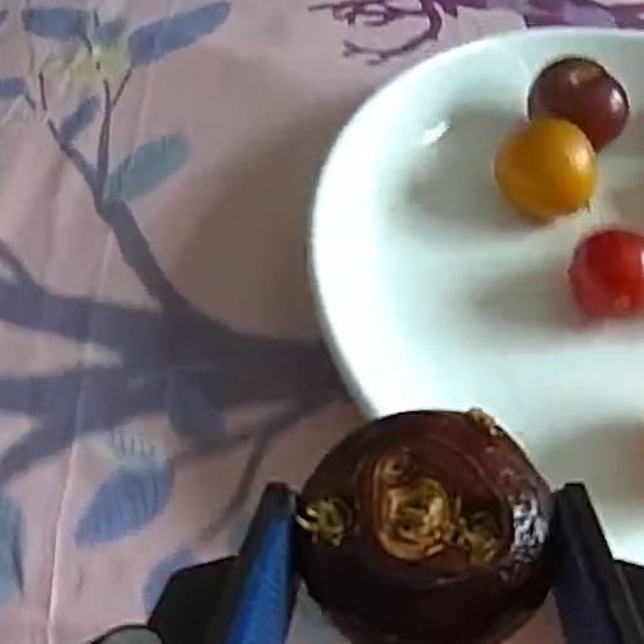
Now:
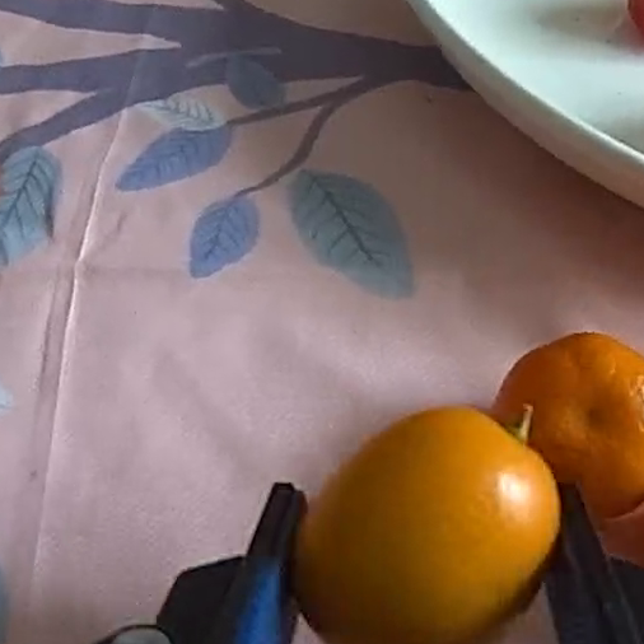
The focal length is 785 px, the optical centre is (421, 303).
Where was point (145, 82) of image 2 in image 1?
[91, 405]
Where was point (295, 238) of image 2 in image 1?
hidden
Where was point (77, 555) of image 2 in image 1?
out of view
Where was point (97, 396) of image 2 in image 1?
out of view
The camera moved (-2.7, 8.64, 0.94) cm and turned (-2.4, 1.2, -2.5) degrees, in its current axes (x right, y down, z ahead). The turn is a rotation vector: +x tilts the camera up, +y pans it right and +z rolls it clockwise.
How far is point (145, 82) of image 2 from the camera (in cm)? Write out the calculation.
Same point in image 1: (91, 405)
Lens distortion: too large to triangulate
Estimated depth ≈ 22.4 cm
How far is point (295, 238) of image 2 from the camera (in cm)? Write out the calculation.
Same point in image 1: hidden, so can't triangulate
Estimated depth ≈ 19.4 cm
